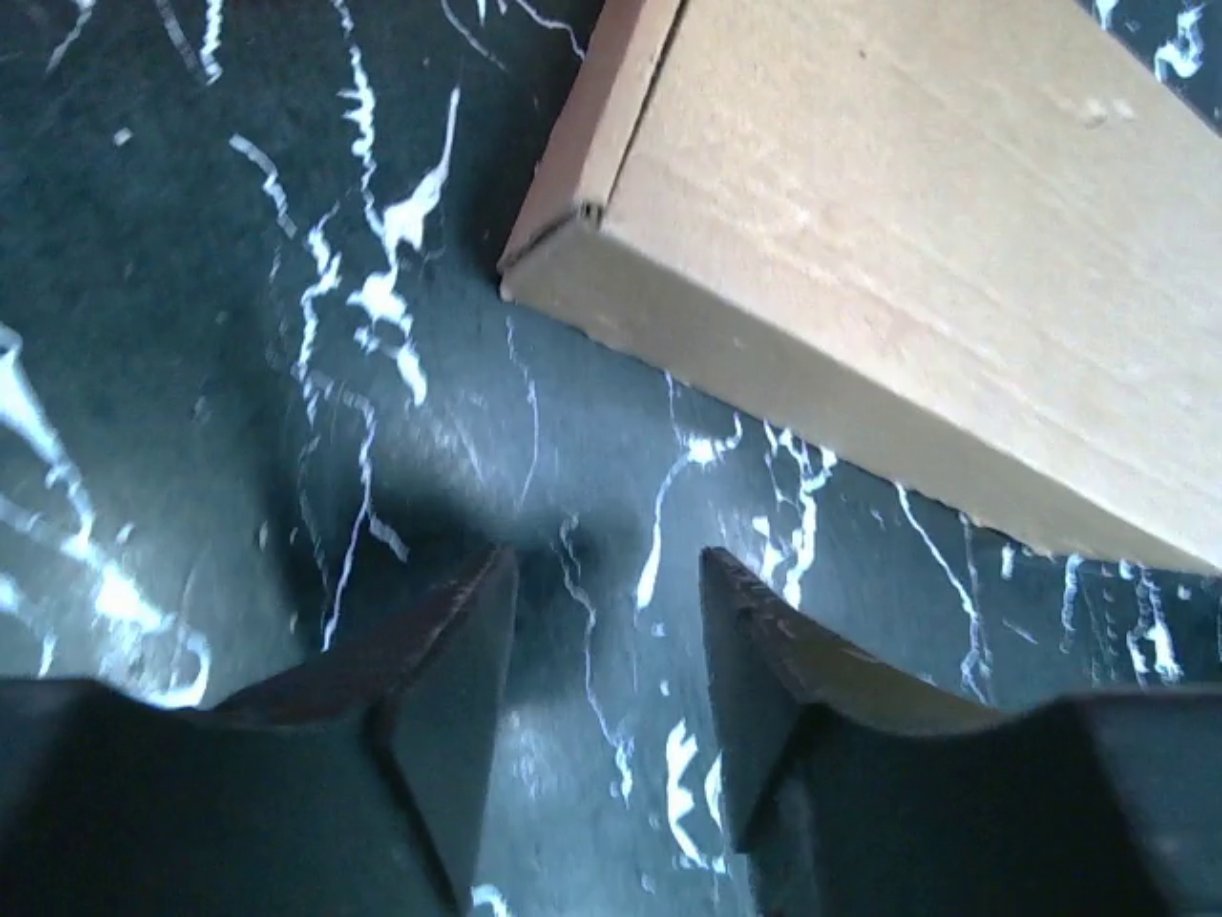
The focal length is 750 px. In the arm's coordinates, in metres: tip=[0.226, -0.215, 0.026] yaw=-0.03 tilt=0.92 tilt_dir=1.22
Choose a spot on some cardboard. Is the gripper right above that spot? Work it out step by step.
Cardboard: pixel (919, 228)
Spot straight below the gripper: (572, 551)
Gap right in the image ≈ 0.047 m
Gap up in the image ≈ 0.063 m
Image right, in the arm's axes = (cos(yaw), sin(yaw)) = (cos(-0.03), sin(-0.03)) = (1.000, -0.030)
Image up, in the arm's axes = (-sin(yaw), cos(yaw)) = (0.030, 1.000)
Move = gap right × image right + gap up × image up = 0.047 × (1.000, -0.030) + 0.063 × (0.030, 1.000) = (0.049, 0.062) m
Goal = tip + move = (0.226, -0.215) + (0.049, 0.062) = (0.275, -0.153) m
Distance to move = √(0.049² + 0.062²) = 0.079 m
Lined up (within 0.02 m)? 0.079 ≥ 0.02, so no
